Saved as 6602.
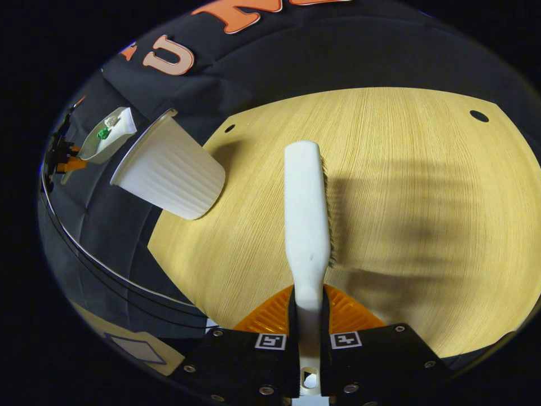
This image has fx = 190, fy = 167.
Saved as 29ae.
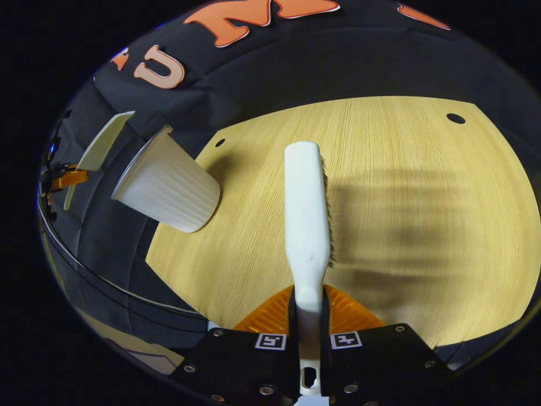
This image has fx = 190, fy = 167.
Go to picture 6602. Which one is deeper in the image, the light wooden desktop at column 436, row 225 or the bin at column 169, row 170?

The bin

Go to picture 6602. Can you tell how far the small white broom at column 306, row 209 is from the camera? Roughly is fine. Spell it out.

Four inches

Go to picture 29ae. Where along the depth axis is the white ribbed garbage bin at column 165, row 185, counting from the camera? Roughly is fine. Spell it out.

Ten inches

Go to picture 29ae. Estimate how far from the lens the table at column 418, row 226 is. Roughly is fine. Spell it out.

Six inches

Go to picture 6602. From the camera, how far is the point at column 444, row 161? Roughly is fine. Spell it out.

Five inches

